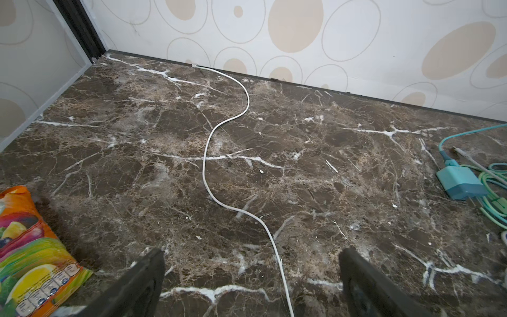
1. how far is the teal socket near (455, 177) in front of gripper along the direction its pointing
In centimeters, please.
Roughly 17.4 centimeters.
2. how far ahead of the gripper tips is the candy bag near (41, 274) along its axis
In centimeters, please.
Around 3.9 centimeters to go.
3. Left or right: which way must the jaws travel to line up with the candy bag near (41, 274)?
Looks like left.
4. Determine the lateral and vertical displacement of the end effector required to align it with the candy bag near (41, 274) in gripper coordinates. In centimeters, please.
Go 18.7 centimeters left and 7.0 centimeters down.
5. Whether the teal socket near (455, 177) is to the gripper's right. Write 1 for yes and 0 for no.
1
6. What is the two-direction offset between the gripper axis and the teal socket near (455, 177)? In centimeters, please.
Shift 32.7 centimeters right and 6.3 centimeters down.
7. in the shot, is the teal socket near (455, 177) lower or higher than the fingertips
The teal socket near (455, 177) is higher in the shot.
